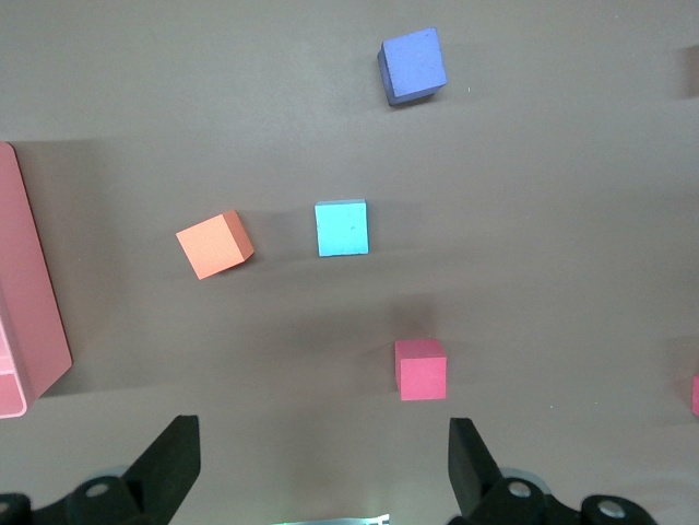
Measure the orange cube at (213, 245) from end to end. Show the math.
Actual span: about 7.7 cm
Endpoints: (188, 257), (246, 232)
Span in pixels = sqrt((246 - 188)^2 + (257 - 232)^2) = 63 px
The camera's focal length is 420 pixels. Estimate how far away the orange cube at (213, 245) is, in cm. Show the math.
Distance = focal length * actual span / span in pixels = 420 * 7.7 / 63 = 51.3 cm
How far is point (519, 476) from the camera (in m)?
0.65
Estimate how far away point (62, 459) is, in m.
0.62
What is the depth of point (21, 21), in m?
0.48
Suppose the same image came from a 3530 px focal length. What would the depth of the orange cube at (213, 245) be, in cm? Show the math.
Distance = focal length * actual span / span in pixels = 3530 * 7.7 / 63 = 431.4 cm
